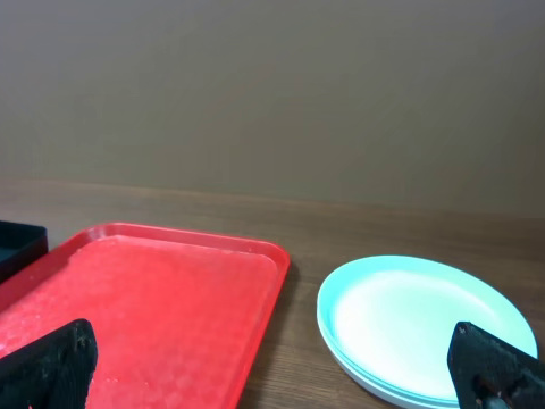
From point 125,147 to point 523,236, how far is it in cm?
65.7

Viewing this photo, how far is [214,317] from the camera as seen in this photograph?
36.8 centimetres

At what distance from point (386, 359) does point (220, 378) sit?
141 mm

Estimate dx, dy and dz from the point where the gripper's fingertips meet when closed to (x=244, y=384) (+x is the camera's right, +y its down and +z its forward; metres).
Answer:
(-0.021, 0.105, 0.189)

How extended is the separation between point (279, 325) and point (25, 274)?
0.29m

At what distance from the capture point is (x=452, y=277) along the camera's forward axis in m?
0.39

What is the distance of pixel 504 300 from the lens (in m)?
0.35

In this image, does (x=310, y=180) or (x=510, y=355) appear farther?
(x=310, y=180)

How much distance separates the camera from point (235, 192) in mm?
658

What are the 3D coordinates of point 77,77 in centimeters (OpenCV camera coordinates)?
(-33.6, -21.9, 63.1)

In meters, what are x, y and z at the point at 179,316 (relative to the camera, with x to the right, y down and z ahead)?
(-0.093, 0.112, 0.369)

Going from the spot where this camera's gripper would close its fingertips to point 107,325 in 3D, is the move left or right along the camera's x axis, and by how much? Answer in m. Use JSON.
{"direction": "left", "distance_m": 0.161}

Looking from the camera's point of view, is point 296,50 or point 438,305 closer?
point 438,305

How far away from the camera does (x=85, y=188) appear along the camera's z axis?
0.69 metres

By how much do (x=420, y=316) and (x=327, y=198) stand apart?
0.29 metres

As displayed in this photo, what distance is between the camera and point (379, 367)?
0.31 m

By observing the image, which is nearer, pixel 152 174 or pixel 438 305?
pixel 438 305

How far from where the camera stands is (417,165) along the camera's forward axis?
56.8cm

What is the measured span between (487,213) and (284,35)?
413mm

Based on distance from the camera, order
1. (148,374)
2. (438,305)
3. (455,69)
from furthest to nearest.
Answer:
(455,69)
(438,305)
(148,374)

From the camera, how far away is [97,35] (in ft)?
1.94

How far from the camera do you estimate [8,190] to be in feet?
2.26

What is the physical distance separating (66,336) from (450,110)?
1.836 ft

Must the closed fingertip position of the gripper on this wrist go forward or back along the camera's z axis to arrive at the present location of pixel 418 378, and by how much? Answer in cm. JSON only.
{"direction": "forward", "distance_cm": 20.3}

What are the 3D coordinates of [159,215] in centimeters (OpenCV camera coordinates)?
(-17.9, 1.7, 58.5)

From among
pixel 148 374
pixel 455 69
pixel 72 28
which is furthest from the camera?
pixel 72 28

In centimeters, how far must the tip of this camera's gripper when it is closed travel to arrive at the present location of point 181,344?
27.2
